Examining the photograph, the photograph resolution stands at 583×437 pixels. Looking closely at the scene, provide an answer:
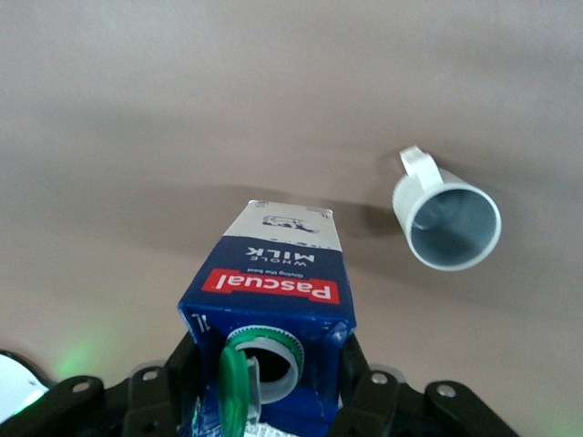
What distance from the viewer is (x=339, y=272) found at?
0.569ft

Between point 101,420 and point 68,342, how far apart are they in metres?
0.539

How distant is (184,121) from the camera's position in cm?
40.1

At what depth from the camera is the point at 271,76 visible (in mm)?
375

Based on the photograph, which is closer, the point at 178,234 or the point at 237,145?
the point at 237,145

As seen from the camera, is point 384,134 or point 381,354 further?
point 381,354

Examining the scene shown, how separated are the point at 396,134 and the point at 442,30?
0.107 meters

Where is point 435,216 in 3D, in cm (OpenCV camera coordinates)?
(16.4, -0.7, 40.8)

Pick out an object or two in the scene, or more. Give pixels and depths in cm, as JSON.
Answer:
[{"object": "dark blue milk carton", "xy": [273, 291], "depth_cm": 14.9}, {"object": "cup", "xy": [446, 223], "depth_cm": 40.2}]

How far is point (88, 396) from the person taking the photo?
10.1cm

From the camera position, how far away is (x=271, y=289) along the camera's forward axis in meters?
0.151

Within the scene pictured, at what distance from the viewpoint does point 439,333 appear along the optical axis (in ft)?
1.535

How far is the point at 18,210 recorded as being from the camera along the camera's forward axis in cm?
46.3

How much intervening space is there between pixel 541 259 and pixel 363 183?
0.768 ft

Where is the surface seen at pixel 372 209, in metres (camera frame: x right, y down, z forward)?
(0.092, -0.015, 0.417)

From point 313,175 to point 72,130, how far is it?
0.292 metres

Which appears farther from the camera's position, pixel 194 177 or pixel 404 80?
pixel 194 177

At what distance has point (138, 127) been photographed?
0.408 metres
